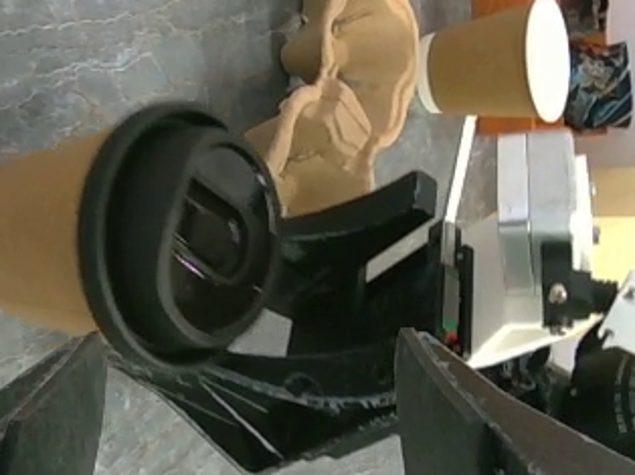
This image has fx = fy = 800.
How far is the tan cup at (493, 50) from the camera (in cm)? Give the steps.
True span ≈ 7.1 cm
Edges: (493, 15), (493, 116)
Apparent span = 116 - 15 = 101 px
Depth = focal length * true span / apparent span = 800 * 7.1 / 101 = 56.2 cm
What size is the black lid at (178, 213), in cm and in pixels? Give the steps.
True span ≈ 8.1 cm
Edges: (178, 104), (178, 366)
Apparent span = 366 - 104 = 262 px
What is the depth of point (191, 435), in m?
0.403
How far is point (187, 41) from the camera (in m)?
0.396
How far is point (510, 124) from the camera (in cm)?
67.9
